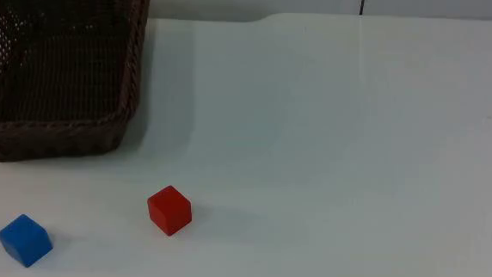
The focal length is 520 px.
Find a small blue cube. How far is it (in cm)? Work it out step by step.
Location: (25, 241)
Endpoints: (11, 222), (40, 258)
Apparent size = √((40 − 11)² + (258 − 222)²) = 46 px
Physical size ≈ 4.1 cm
Distance = focal length × physical size ÷ apparent size = 520 × 4.1 ÷ 46 = 46.3 cm
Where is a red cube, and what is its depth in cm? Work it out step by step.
Location: (169, 211)
Endpoints: (158, 192), (182, 228)
Apparent size = √((182 − 158)² + (228 − 192)²) = 43 px
Physical size ≈ 4.2 cm
Distance = focal length × physical size ÷ apparent size = 520 × 4.2 ÷ 43 = 50.8 cm
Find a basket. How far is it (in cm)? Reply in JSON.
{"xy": [52, 132], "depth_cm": 50.0}
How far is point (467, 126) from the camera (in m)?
0.589
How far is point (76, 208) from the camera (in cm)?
51.6
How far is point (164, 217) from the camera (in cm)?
47.4
